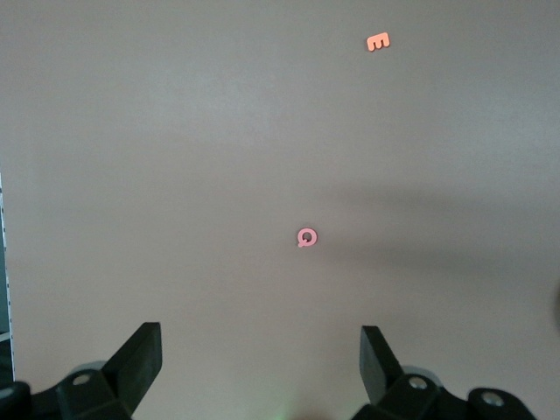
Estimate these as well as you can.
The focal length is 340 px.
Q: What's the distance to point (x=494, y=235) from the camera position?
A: 575 millimetres
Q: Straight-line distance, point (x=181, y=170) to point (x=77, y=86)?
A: 234 millimetres
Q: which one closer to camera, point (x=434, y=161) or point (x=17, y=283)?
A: point (x=434, y=161)
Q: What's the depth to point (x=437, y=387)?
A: 103 millimetres
